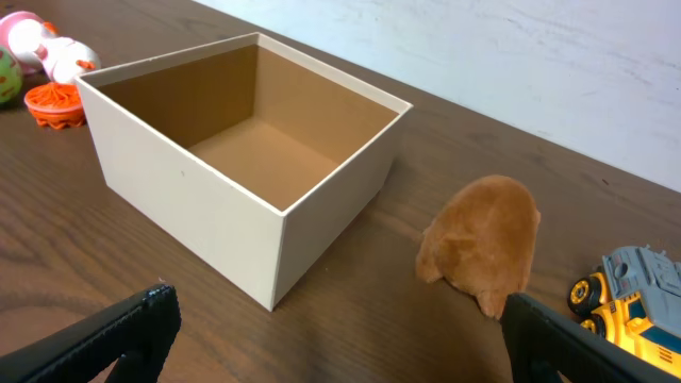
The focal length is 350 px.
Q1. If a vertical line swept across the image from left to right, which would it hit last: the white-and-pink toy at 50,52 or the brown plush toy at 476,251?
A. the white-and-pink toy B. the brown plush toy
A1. B

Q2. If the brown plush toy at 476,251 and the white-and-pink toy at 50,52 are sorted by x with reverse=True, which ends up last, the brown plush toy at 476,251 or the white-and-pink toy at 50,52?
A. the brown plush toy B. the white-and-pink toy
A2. B

